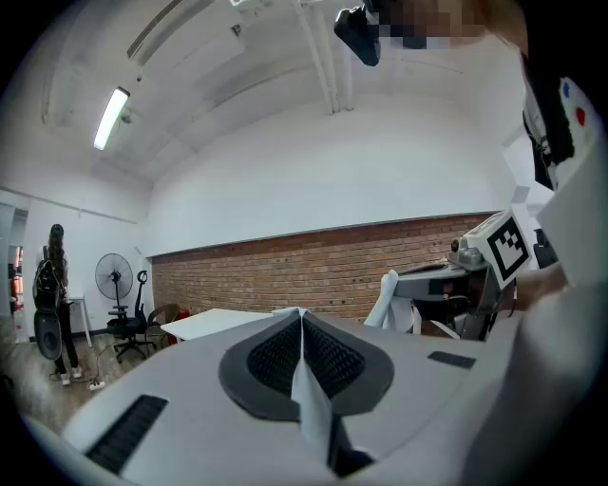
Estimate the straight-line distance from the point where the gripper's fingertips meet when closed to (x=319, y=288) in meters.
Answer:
1.234

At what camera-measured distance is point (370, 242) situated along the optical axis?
120.9cm

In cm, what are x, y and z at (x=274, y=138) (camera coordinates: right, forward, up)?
(-33.1, 145.9, 125.8)

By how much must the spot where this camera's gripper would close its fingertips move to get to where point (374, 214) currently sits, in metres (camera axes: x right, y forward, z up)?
(0.589, 0.985, 0.293)

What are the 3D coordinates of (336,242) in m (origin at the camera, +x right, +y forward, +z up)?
(0.317, 1.291, 0.014)

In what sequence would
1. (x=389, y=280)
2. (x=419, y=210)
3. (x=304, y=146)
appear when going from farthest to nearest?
(x=304, y=146)
(x=419, y=210)
(x=389, y=280)

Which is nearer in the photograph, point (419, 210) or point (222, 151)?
point (419, 210)

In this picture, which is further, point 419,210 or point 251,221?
point 251,221

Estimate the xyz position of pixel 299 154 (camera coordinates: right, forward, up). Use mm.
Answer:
(-24, 1335, 926)

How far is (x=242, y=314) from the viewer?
46.03 inches

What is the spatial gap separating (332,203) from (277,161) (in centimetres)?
76.9

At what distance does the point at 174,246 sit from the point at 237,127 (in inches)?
79.66

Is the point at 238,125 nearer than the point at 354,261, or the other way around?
the point at 354,261

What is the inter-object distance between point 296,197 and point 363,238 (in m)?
0.710

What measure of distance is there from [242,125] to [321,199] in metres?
1.761

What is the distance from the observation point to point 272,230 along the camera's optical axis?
1319 mm

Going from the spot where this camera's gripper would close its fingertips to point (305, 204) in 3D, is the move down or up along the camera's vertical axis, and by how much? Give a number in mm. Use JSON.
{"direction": "up", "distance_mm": 409}

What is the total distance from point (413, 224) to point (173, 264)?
334.7 cm

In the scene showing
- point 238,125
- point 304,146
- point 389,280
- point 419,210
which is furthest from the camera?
point 238,125

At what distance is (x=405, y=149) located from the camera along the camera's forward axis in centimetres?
105.7

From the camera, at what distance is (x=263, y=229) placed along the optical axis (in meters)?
1.345

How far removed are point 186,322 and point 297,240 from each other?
47.73 inches

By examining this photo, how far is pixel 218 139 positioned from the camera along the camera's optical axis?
1786 millimetres

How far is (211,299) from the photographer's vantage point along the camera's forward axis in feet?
5.300

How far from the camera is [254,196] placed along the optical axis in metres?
1.418

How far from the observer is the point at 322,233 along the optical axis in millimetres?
1337

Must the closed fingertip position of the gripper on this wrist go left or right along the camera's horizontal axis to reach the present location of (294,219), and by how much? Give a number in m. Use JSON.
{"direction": "left", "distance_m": 0.080}
